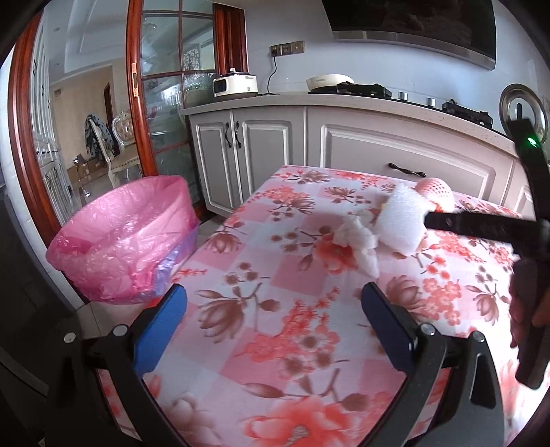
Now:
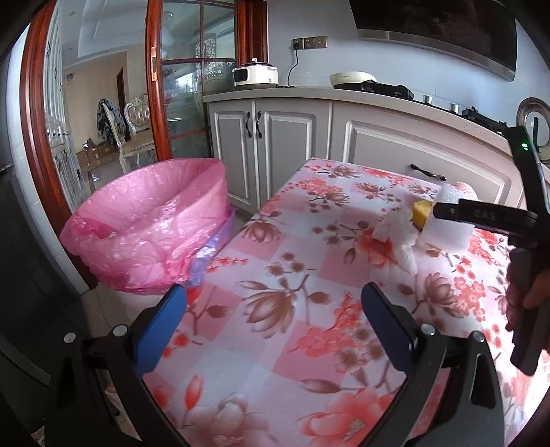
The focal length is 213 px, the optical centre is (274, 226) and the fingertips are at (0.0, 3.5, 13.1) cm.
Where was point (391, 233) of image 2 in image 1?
[350, 238]
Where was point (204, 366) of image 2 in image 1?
[162, 366]
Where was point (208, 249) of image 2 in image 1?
[168, 261]
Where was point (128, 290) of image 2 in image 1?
[103, 300]
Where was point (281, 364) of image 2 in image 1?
[228, 367]
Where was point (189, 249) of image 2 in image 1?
[152, 262]
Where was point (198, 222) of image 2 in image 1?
[156, 238]
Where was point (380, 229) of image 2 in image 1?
[339, 234]
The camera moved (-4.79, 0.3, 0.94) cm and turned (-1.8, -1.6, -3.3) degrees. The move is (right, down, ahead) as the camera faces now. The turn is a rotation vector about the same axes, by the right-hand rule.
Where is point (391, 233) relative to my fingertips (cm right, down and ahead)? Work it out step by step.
Same point in image 1: (350, 238)
Lens distortion: too large to triangulate
Depth ≈ 23.3 cm
Right of the camera ≈ 14.4 cm
Down from the camera ≈ 1.0 cm
From the fingertips = (right, down, depth) - fingertips = (14.4, 1.0, 23.3) - (0.0, 3.5, 13.1) = (14.4, -2.5, 10.2) cm
Would closing now pinch that exact spot? no
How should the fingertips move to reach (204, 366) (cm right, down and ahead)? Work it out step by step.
Same point in image 1: (162, 366)
Lens distortion: too large to triangulate
Depth ≈ 14.0 cm
Right of the camera ≈ -5.8 cm
Down from the camera ≈ 11.5 cm
From the fingertips = (right, down, depth) - fingertips = (-5.8, 11.5, 14.0) - (0.0, 3.5, 13.1) = (-5.8, 8.0, 0.9) cm
Would closing now pinch that exact spot? no
